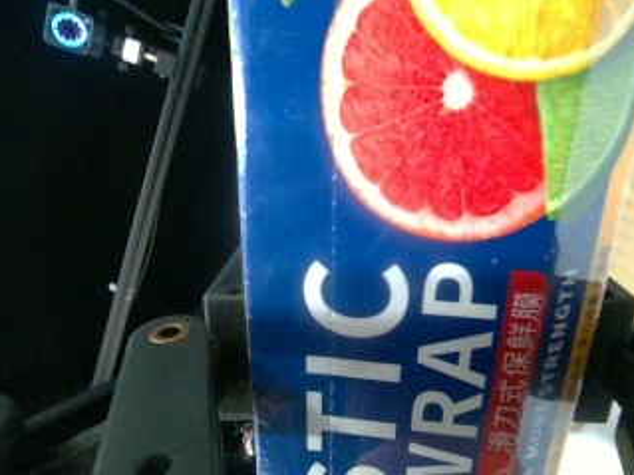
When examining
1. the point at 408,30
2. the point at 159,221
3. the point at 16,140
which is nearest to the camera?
the point at 408,30

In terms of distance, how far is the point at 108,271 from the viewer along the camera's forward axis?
1.04 meters

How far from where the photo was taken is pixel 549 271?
5.8cm

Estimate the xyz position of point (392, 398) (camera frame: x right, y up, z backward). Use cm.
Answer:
(1.2, -2.6, -7.0)

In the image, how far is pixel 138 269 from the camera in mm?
1042

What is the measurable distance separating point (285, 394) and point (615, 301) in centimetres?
5.8

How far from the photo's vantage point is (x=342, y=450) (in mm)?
76

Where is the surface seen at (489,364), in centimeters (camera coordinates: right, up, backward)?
(2.7, -2.0, -6.5)

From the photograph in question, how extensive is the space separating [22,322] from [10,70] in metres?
0.52

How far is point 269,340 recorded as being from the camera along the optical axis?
2.79 inches

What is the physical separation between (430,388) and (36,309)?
1125 mm

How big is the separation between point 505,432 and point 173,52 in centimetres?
100.8

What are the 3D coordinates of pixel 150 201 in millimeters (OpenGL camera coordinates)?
(-370, 80, -1000)

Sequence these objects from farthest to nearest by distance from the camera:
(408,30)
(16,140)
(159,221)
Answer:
(159,221) > (16,140) > (408,30)

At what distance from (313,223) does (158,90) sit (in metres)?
0.99

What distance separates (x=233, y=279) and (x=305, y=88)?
4.0 cm

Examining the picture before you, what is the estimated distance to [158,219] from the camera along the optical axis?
40.40 inches

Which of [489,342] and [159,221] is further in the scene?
[159,221]

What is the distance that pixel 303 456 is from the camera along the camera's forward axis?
0.256 ft

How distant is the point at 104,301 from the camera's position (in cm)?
105.9

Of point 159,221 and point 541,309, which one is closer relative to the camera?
point 541,309

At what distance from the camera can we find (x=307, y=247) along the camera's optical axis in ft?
0.21
